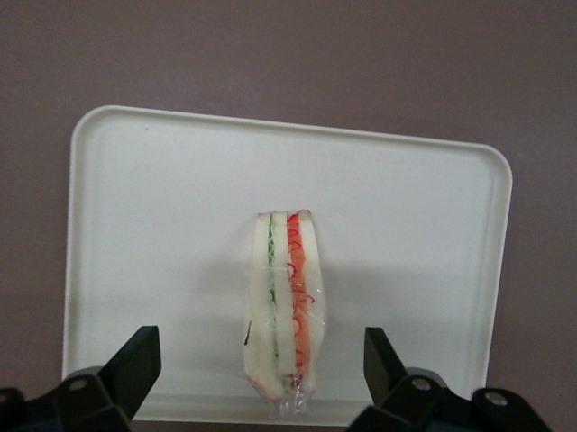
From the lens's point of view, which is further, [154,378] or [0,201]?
[0,201]

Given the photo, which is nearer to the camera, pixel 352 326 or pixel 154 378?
pixel 154 378

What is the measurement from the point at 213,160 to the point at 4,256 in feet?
0.635

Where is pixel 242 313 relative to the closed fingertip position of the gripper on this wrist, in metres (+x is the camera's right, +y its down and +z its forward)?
(-0.032, 0.031, 0.149)

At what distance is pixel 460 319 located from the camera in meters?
0.330

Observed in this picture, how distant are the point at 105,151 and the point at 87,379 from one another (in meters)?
0.231

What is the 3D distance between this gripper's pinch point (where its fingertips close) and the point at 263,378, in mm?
81

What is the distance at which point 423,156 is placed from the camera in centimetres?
31.6

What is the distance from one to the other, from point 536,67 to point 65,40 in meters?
0.413

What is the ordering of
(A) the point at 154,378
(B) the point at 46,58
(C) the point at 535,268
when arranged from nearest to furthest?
1. (A) the point at 154,378
2. (B) the point at 46,58
3. (C) the point at 535,268

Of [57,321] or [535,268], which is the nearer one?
[57,321]

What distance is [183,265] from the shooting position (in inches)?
12.00

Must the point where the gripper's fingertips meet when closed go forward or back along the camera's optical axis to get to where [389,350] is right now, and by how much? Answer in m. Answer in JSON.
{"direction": "back", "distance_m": 0.038}

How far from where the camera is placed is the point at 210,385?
1.029 feet

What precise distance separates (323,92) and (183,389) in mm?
292

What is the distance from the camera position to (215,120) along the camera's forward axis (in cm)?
29.8

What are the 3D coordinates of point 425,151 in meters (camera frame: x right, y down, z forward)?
(0.122, -0.063, 0.316)

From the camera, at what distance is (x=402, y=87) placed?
0.311 m

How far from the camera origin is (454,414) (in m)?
0.098

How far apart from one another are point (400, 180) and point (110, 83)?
26.3 cm

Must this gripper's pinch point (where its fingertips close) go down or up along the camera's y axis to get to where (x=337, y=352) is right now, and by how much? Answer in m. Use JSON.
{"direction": "down", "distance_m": 0.069}

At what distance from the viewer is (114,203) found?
296 millimetres

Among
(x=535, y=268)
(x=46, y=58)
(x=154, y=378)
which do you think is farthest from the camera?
(x=535, y=268)

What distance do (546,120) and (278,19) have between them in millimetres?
263

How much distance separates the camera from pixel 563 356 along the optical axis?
0.344 m

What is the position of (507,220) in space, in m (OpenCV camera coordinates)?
(0.202, 0.000, 0.325)

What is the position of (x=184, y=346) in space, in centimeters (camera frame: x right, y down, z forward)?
(-9.5, 11.2, 31.0)
